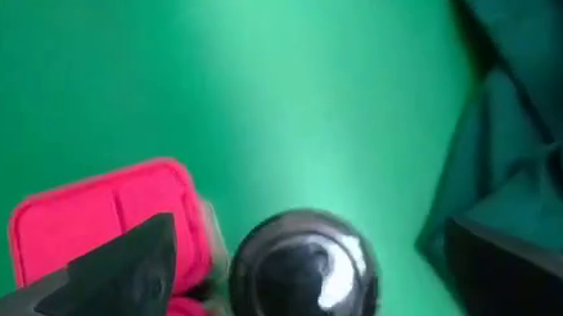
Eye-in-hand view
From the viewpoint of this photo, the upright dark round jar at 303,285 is 0.119 metres away.
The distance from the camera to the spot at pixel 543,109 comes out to 0.223 metres.
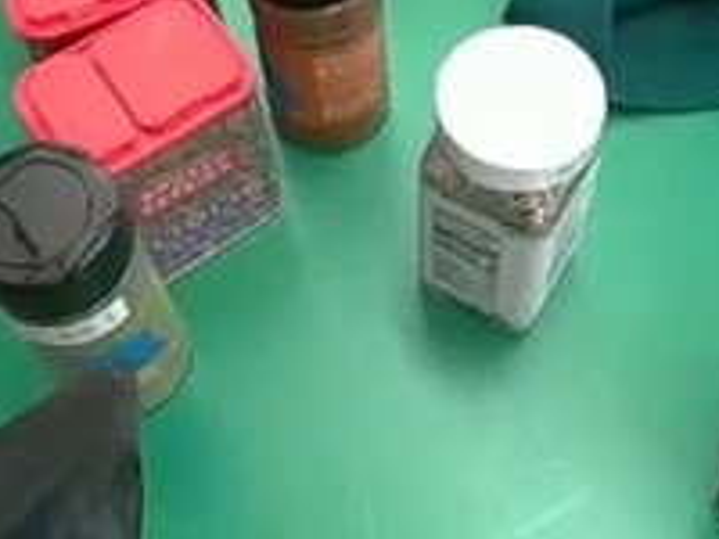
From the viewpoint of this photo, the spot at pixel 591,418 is 0.383 metres away.
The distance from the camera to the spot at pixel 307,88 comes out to 0.394 metres.
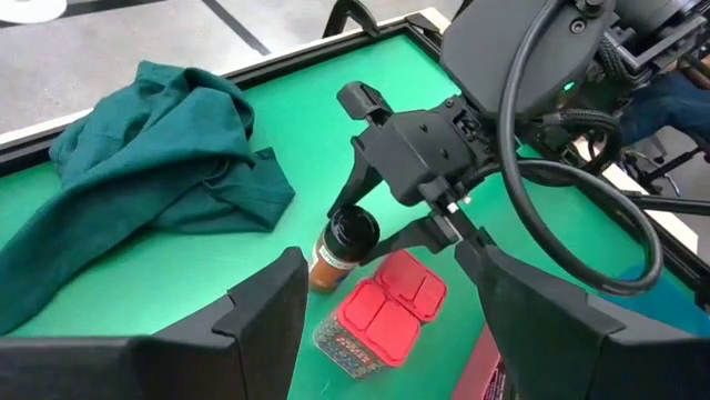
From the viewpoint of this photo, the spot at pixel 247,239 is 0.378 metres away.
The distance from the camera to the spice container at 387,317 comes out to 0.296 metres.
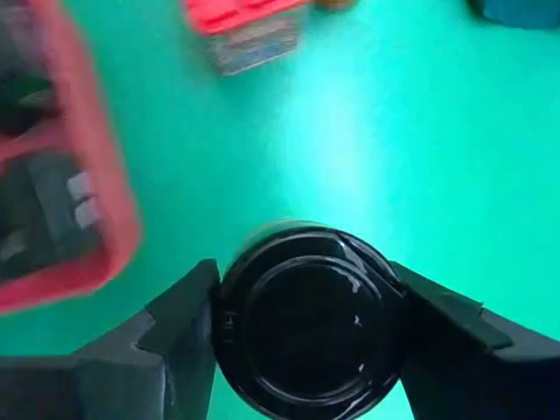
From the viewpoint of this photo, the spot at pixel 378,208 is 0.276 metres away.
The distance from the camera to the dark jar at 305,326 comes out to 0.082 metres.
